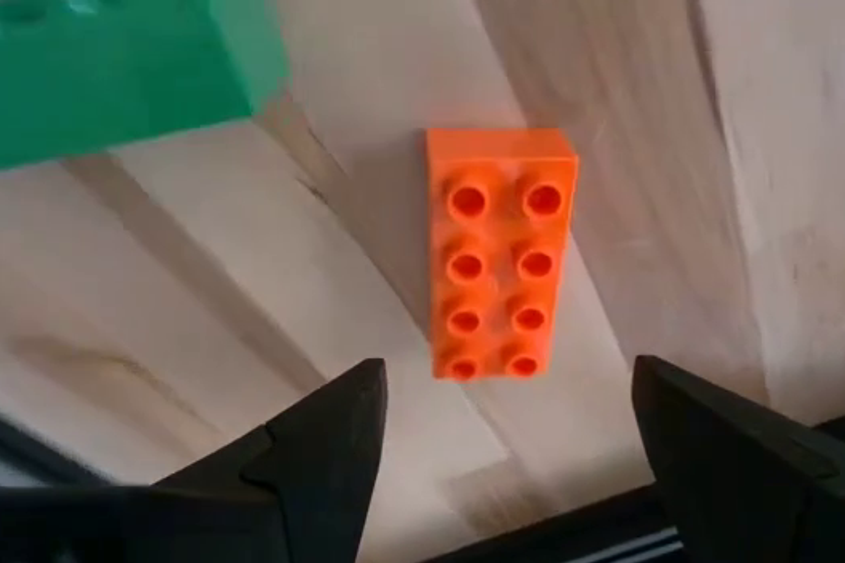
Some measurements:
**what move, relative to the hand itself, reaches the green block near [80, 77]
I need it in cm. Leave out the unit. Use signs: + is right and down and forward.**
[-7.4, -5.9, -0.4]

